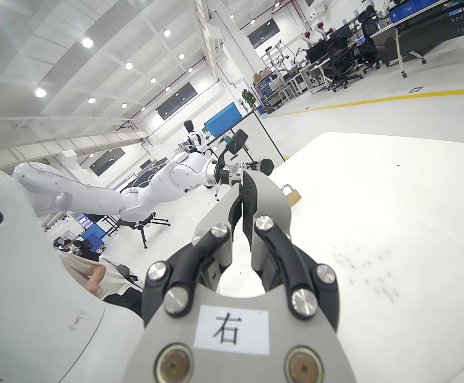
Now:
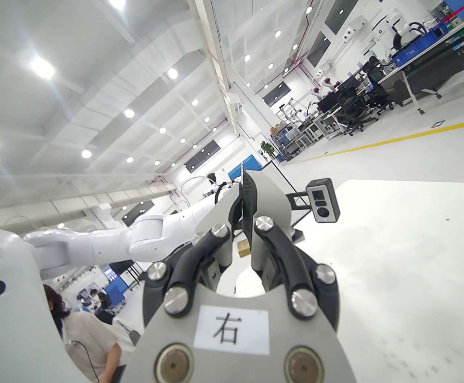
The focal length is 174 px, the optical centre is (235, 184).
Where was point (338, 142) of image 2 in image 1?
[321, 97]
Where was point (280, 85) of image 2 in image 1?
[268, 22]
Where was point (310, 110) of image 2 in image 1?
[297, 58]
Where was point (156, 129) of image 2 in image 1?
[121, 64]
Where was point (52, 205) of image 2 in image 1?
[10, 153]
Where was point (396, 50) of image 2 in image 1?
[394, 4]
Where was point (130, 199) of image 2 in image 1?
[97, 146]
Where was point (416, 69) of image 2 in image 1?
[409, 28]
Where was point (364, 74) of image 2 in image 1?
[359, 24]
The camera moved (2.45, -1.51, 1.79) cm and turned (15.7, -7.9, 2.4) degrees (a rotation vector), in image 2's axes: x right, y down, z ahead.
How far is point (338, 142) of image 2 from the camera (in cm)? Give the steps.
Match in image 1: (321, 97)
Lens distortion: small
With the camera's turn undone = (321, 97) rotated by (-15.7, 7.9, -2.4) degrees = (340, 143)
Parallax in x = 340 - 338 = 2 px, too small to triangulate
Depth ≈ 420.6 cm
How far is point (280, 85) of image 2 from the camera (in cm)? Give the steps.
Match in image 1: (268, 22)
Lens distortion: too large to triangulate
Depth ≈ 630.0 cm
